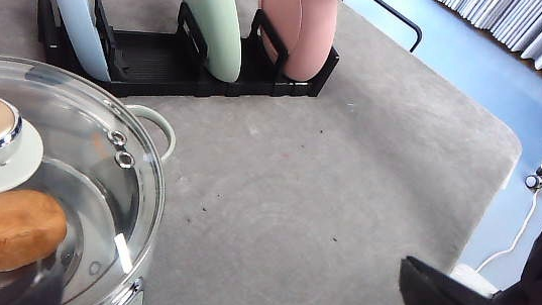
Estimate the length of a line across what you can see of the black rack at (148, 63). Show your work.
Real size ~ 11.8 cm
Edge pixels: (180, 94), (190, 10)
Apparent size = sqrt((190 - 180)**2 + (94 - 10)**2) = 85 px
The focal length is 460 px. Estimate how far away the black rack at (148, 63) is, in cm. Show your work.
Distance = focal length * real size / apparent size = 460 * 11.8 / 85 = 63.9 cm
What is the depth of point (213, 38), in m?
0.570
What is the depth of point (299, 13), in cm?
62.0
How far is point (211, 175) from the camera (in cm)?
57.0
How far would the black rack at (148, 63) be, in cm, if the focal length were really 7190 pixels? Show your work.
Distance = focal length * real size / apparent size = 7190 * 11.8 / 85 = 998.1 cm
